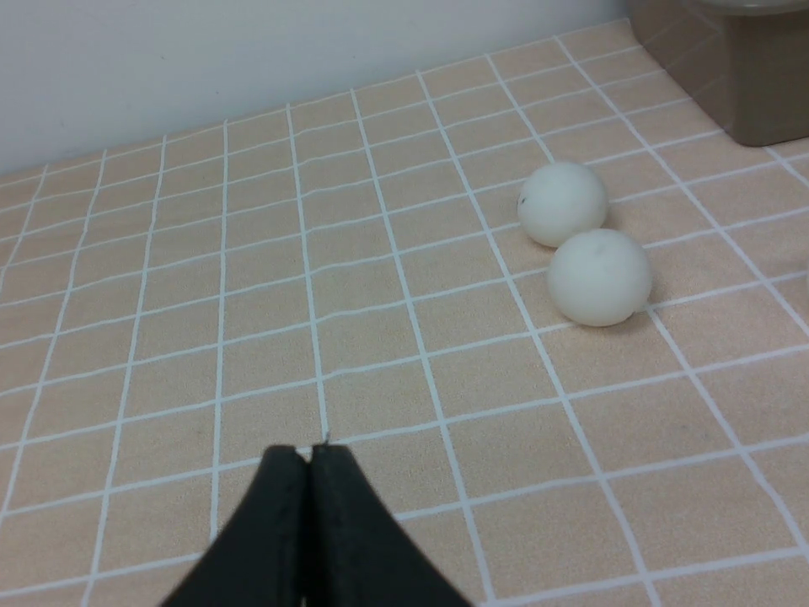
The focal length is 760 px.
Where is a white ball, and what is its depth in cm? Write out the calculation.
Pixel: (597, 271)
Edges: (588, 232), (611, 325)
Span in the image = √((611 − 588)² + (325 − 232)²) = 96 px
Actual span ≈ 3.8 cm
Distance from the camera = focal length × actual span / span in the image = 760 × 3.8 / 96 = 30.1 cm
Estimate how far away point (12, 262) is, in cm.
48.6
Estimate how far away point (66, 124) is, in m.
0.57
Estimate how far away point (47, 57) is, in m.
0.54
